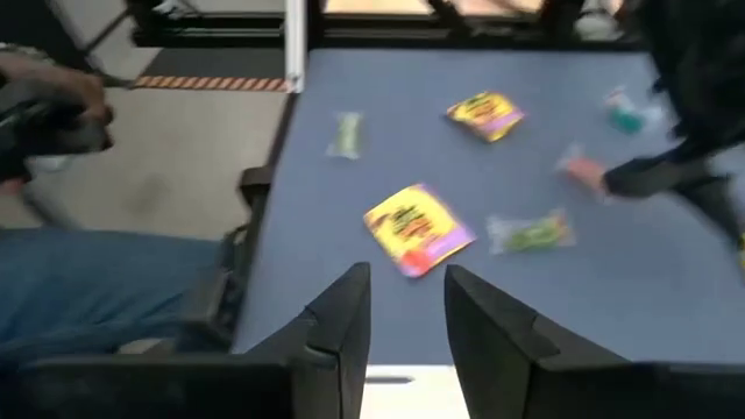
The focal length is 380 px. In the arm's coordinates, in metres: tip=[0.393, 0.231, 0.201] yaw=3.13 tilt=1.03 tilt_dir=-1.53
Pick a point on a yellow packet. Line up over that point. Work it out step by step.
Yellow packet: at (487, 112)
Going straight down, the gripper lands at: (416, 401)
Error right in the image ≈ 0.103 m
Error up in the image ≈ 0.313 m
Image right, in the arm's axes = (cos(yaw), sin(yaw)) = (cos(3.13), sin(3.13)) = (-1.000, 0.012)
Image up, in the arm's axes = (-sin(yaw), cos(yaw)) = (-0.012, -1.000)
Move = error right · image right + error up · image up = 0.103 · (-1.000, 0.012) + 0.313 · (-0.012, -1.000) = (-0.107, -0.312) m
New position = tip + move = (0.393, 0.231) + (-0.107, -0.312) = (0.286, -0.081) m
Length of the move = √((-0.107)² + (-0.312)²) = 0.330 m
Lined up before the move (within 0.02 m)? 0.330 ≥ 0.02, so no
